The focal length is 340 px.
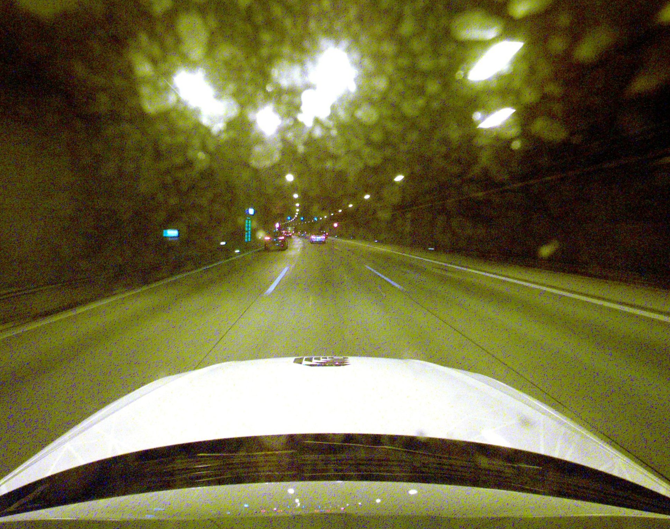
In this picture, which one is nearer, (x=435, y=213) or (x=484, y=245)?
(x=484, y=245)

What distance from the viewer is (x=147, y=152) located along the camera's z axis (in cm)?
1196

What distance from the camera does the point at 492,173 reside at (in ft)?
61.3

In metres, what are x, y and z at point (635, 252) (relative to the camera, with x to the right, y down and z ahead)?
(9.05, -0.42, 10.79)

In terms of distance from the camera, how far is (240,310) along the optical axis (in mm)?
6632

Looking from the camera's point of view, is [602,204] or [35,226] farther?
[602,204]

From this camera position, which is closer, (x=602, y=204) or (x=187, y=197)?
(x=602, y=204)

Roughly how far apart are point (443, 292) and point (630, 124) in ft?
27.6

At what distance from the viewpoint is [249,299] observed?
7.77 metres

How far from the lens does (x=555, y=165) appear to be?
42.8 ft

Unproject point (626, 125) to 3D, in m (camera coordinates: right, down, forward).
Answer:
(9.11, -4.35, 10.73)

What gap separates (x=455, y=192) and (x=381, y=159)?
788 cm

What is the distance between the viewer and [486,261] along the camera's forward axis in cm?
1682

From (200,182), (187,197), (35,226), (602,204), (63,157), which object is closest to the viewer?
(35,226)

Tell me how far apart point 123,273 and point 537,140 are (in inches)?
609

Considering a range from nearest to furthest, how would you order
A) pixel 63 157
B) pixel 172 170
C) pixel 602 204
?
pixel 63 157
pixel 602 204
pixel 172 170

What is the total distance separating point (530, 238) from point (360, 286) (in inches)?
402

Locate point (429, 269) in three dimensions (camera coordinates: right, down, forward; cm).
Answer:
(357, 17, 1333)

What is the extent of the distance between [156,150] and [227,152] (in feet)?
10.1

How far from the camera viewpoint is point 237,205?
27.6m

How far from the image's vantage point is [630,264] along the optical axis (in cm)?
1093

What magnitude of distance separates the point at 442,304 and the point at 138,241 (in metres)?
10.6

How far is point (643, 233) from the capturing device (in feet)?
34.4
